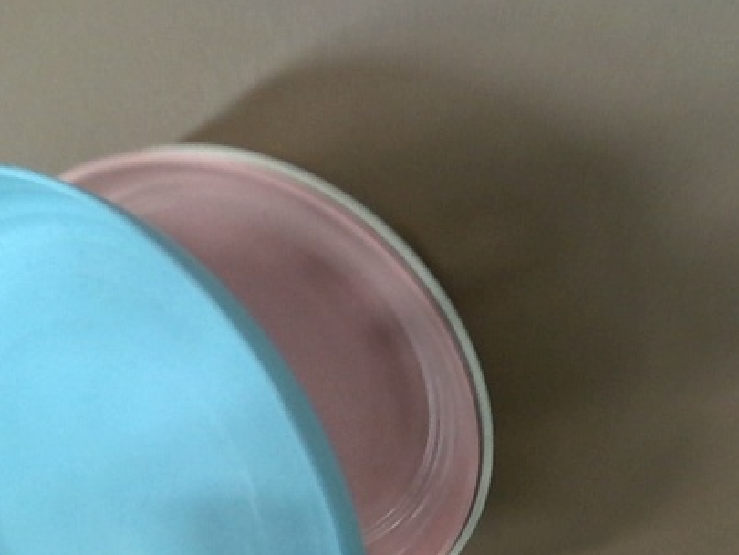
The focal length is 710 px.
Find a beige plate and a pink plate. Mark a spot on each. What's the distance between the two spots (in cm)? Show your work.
Beige plate: at (457, 366), depth ≈ 23.0 cm
Pink plate: at (376, 382), depth ≈ 23.9 cm
Gap across the image ≈ 2.7 cm
Depth gap = 23.9 - 23.0 = 0.9 cm
Straight-line distance = √(gap across the image² + depth gap²) = √(2.7² + 0.9²) = 2.8 cm
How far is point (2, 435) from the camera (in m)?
0.204
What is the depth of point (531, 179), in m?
0.218
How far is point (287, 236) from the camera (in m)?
0.226
